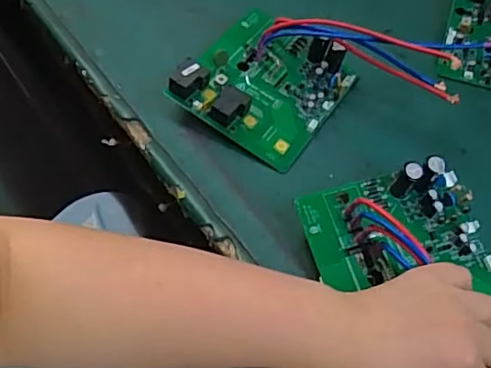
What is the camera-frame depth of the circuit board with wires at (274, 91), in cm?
53.3
